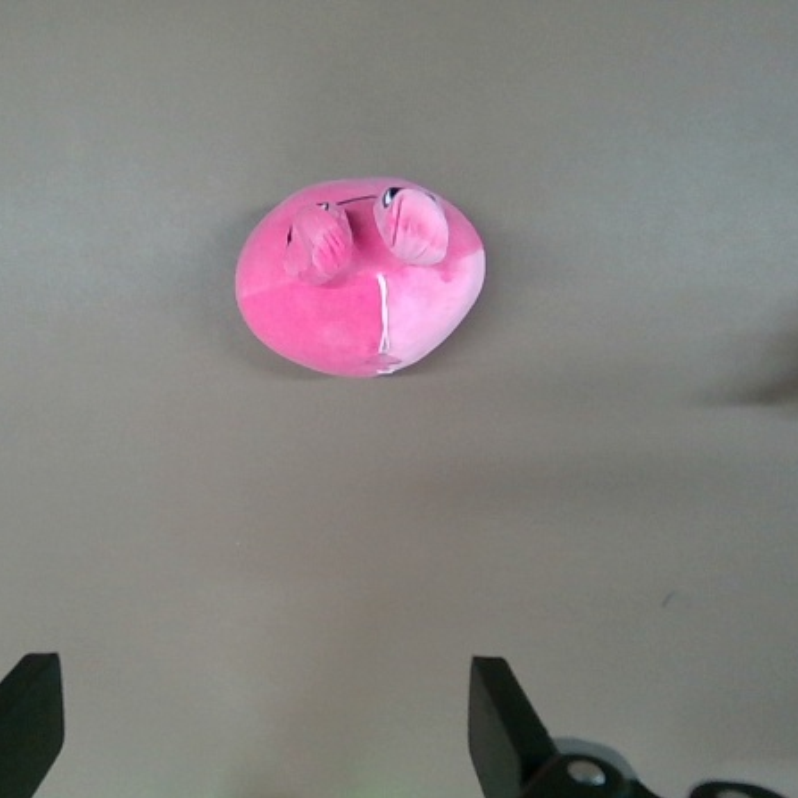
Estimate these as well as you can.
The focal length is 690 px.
What is the forward (approach-axis) distance from the jaw tips to the pink toy? Roughly is fine.
Answer:
31 cm
Is the pink toy sitting left or right of the fingertips?
Answer:
right
Gripper vs the pink toy in the camera picture: move up or move down to point straight at it?
Answer:
up
